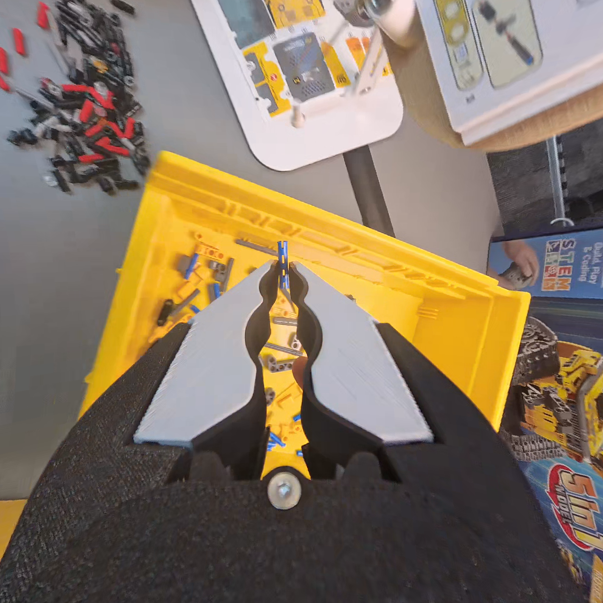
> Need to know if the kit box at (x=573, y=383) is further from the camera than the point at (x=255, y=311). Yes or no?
yes
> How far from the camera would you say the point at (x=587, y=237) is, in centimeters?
27.3
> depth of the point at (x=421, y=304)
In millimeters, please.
336
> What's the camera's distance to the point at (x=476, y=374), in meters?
0.267
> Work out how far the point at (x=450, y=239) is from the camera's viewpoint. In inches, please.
13.7
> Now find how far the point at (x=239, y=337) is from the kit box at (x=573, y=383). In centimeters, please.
31.9
